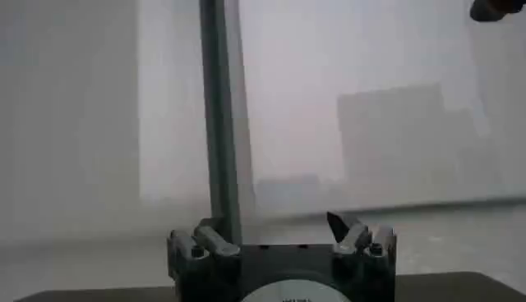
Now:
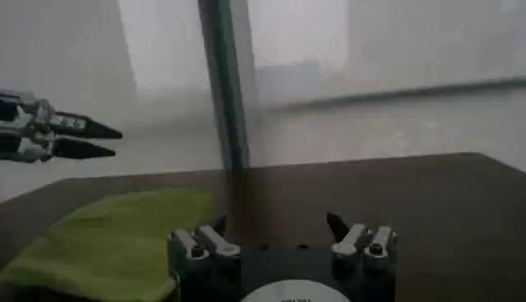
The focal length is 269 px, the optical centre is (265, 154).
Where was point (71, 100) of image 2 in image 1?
[77, 205]
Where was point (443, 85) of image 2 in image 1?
[437, 200]
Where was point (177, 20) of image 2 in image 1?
[189, 139]
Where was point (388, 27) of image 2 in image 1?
[376, 148]
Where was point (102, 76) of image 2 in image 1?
[111, 184]
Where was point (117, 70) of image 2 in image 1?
[126, 179]
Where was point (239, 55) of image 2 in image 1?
[241, 169]
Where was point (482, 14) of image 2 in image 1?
[457, 139]
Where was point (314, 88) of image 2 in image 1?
[312, 201]
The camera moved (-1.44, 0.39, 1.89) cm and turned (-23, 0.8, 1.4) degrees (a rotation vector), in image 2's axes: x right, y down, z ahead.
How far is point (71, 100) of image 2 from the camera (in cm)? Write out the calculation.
Match in image 1: (77, 205)
Lens distortion: small
Corrected for the turn = (77, 205) rotated by (23, -0.8, -1.4) degrees = (71, 100)
Disparity in x = 71 - 71 = 0 px, too small to triangulate
Depth: about 98.1 cm
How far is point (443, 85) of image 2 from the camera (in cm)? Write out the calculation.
Match in image 1: (437, 200)
Lens distortion: small
Corrected for the turn = (437, 200) rotated by (23, -0.8, -1.4) degrees = (434, 86)
Disparity in x = 434 - 443 = -9 px, too small to triangulate
Depth: about 77.2 cm
